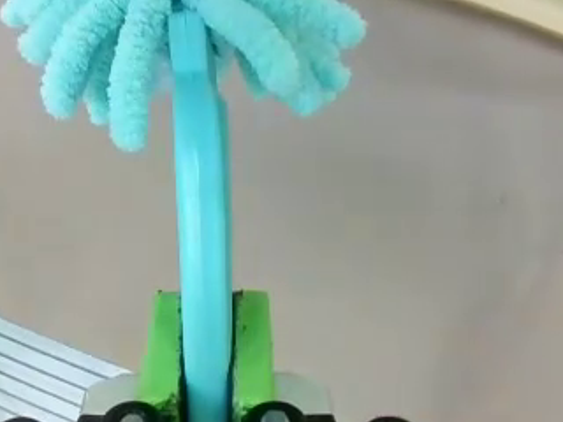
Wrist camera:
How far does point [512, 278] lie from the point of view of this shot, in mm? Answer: 589 mm
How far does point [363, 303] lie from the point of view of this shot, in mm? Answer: 606 mm
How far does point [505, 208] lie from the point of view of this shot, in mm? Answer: 576 mm
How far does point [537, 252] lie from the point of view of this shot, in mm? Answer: 581 mm
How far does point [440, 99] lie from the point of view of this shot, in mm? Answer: 561 mm
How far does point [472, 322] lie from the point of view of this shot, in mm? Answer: 601 mm
